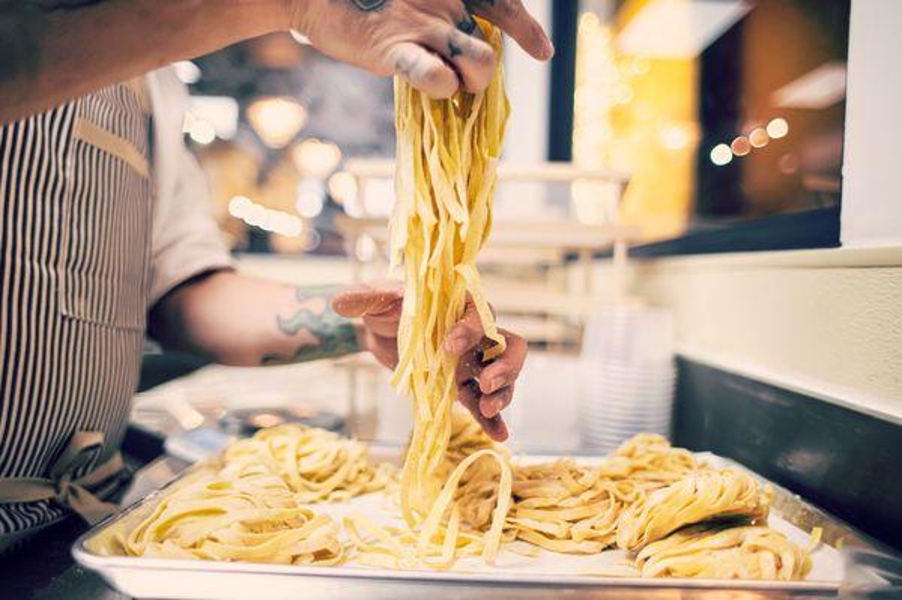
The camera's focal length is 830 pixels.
1. Now find how far the stack of white cup @ x=626, y=376 is from the point at x=36, y=193. Measure in inches.
Best guess: 26.2 in.
2. Range to the point at x=871, y=8 (inches)?
27.8 in or so.
3. In this image, is the point at x=36, y=193 over 41 in away from the camera?
No.
4. Tell me the distance between the camera and the point at x=352, y=487. Measure in inches.
Approximately 31.7 in.
5. Looking at this photo, is the stack of white cup farther from the camera than the point at x=514, y=23?
Yes.
